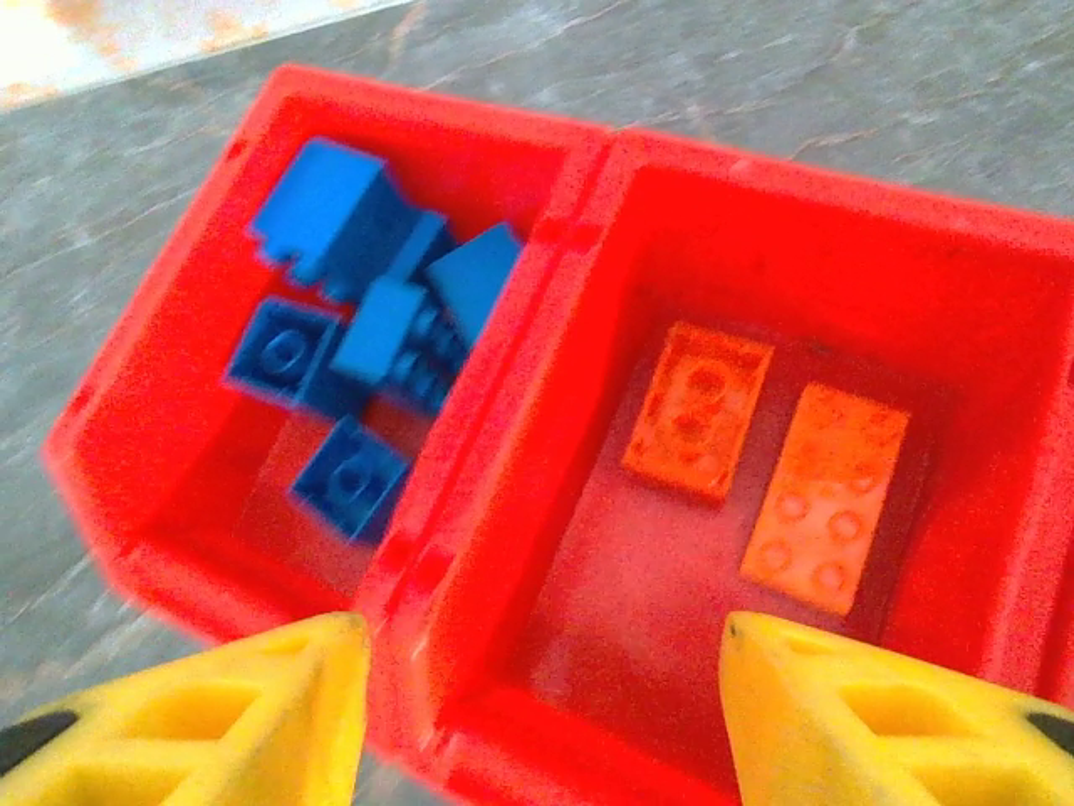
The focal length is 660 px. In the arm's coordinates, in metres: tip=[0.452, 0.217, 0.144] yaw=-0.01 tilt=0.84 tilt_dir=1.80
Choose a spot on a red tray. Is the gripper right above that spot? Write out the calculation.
Red tray: at (546, 596)
Going straight down, the gripper lands at: (646, 643)
Gap right in the image: about -0.032 m
Gap up in the image: about 0.014 m
Image right, in the arm's axes = (cos(yaw), sin(yaw)) = (cos(-0.01), sin(-0.01)) = (1.000, -0.010)
Image up, in the arm's axes = (-sin(yaw), cos(yaw)) = (0.010, 1.000)
Move = gap right * image right + gap up * image up = -0.032 * (1.000, -0.010) + 0.014 * (0.010, 1.000) = (-0.032, 0.014) m
New position = tip + move = (0.452, 0.217) + (-0.032, 0.014) = (0.420, 0.231) m
Distance to move = sqrt((-0.032)^2 + 0.014^2) = 0.035 m
Lined up (within 0.02 m)? 0.035 >= 0.02, so no
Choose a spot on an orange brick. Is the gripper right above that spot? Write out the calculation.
Orange brick: at (814, 529)
Going straight down, the gripper lands at: (646, 643)
Gap right in the image: about 0.052 m
Gap up in the image: about 0.032 m
Image right, in the arm's axes = (cos(yaw), sin(yaw)) = (cos(-0.01), sin(-0.01)) = (1.000, -0.010)
Image up, in the arm's axes = (-sin(yaw), cos(yaw)) = (0.010, 1.000)
Move = gap right * image right + gap up * image up = 0.052 * (1.000, -0.010) + 0.032 * (0.010, 1.000) = (0.052, 0.031) m
New position = tip + move = (0.452, 0.217) + (0.052, 0.031) = (0.504, 0.248) m
Distance to move = sqrt(0.052^2 + 0.031^2) = 0.061 m
Lined up (within 0.02 m)? 0.061 >= 0.02, so no
